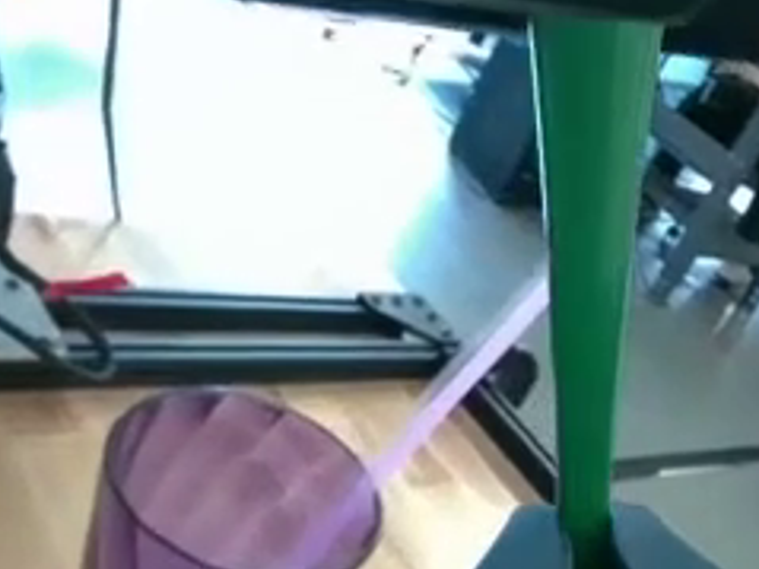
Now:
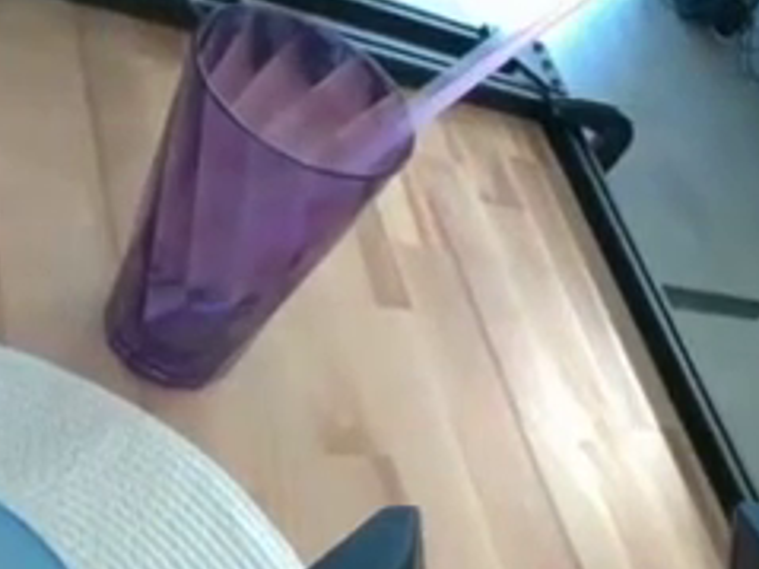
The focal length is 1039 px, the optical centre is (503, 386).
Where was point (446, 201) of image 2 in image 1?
hidden
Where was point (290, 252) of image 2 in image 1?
out of view
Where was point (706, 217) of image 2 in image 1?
hidden
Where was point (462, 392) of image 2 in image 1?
out of view
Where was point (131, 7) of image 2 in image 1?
out of view
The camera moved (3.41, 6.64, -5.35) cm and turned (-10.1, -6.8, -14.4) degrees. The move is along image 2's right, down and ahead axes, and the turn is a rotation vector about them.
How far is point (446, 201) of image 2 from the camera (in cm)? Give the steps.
Match in image 1: hidden, so can't triangulate
Depth by eye ≈ 67.2 cm
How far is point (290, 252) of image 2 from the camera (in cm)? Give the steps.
Match in image 1: out of view, so can't triangulate
Depth by eye ≈ 40.4 cm
